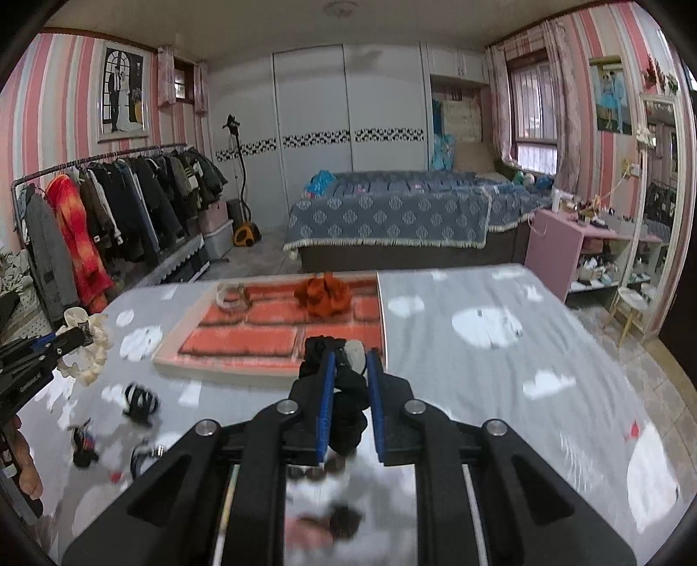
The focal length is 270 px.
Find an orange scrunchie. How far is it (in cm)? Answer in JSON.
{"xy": [325, 295], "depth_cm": 43.4}
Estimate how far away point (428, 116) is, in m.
2.930
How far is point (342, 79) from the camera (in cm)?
270.4
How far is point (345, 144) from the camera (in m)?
3.146
